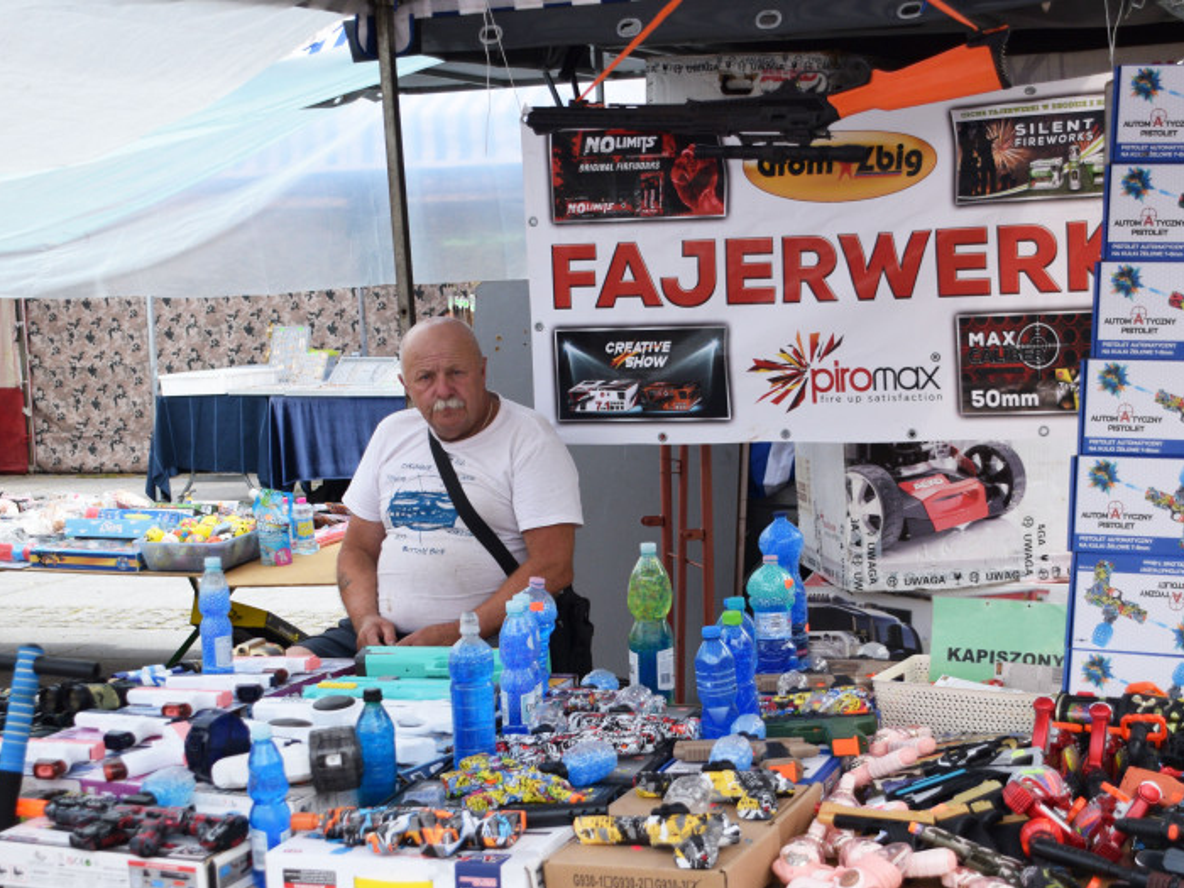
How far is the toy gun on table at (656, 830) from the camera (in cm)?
301.8
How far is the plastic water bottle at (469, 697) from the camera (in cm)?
367.0
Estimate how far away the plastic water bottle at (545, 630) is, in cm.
433.2
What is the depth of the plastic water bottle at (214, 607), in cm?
455.9
